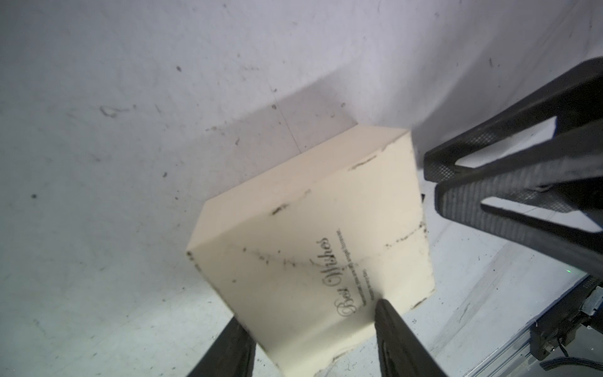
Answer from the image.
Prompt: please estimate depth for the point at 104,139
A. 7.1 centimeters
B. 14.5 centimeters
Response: A

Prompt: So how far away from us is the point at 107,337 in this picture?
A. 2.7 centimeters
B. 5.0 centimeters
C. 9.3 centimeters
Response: C

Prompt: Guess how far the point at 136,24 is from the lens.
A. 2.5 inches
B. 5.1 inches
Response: A

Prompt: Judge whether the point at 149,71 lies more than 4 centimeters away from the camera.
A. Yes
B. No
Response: A

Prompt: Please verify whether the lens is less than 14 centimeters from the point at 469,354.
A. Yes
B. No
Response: B

